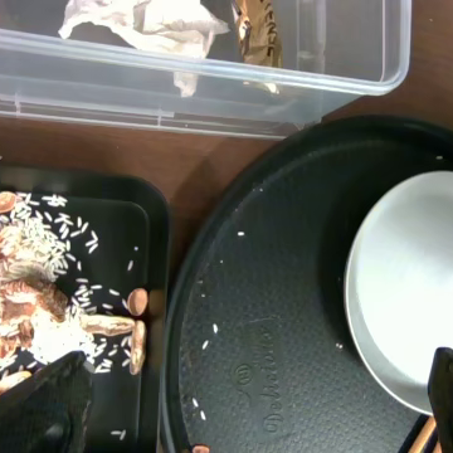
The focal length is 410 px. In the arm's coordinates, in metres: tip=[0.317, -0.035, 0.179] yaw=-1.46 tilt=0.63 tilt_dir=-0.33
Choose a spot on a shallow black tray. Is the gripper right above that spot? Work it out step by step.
Shallow black tray: pixel (286, 391)
Where the gripper would land: (178, 304)
Error right in the image ~ 0.081 m
Error up in the image ~ -0.065 m
Image right, in the arm's axes = (cos(yaw), sin(yaw)) = (cos(-1.46), sin(-1.46)) = (0.111, -0.994)
Image up, in the arm's axes = (-sin(yaw), cos(yaw)) = (0.994, 0.111)
Move = error right * image right + error up * image up = 0.081 * (0.111, -0.994) + (-0.065) * (0.994, 0.111) = (-0.056, -0.088) m
Target = tip + move = (0.317, -0.035) + (-0.056, -0.088) = (0.261, -0.123) m
Distance to move = sqrt((-0.056)**2 + (-0.088)**2) = 0.104 m
Lined up (within 0.02 m)? 0.104 >= 0.02, so no
